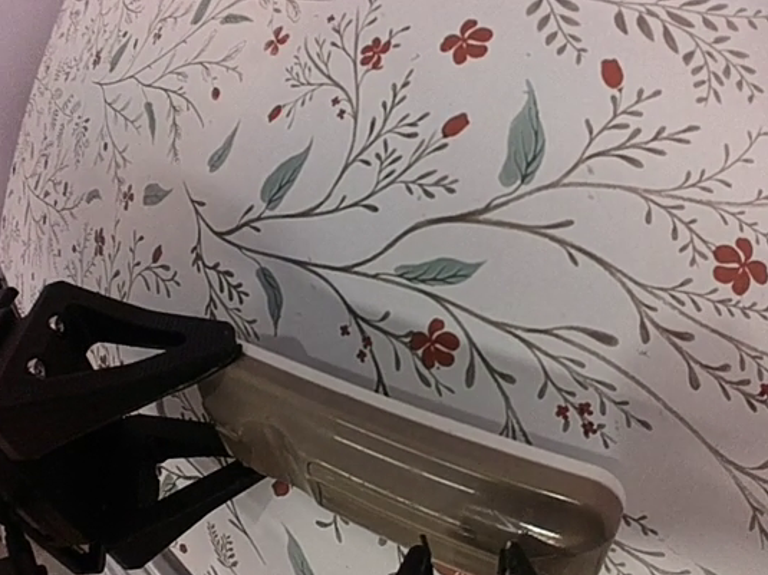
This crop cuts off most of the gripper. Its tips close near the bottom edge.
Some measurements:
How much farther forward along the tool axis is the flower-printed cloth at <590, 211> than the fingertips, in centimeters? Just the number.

6.2

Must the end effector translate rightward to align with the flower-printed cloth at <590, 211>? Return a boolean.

True

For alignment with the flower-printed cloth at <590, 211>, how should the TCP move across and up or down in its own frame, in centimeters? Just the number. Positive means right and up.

(3.4, 5.8)

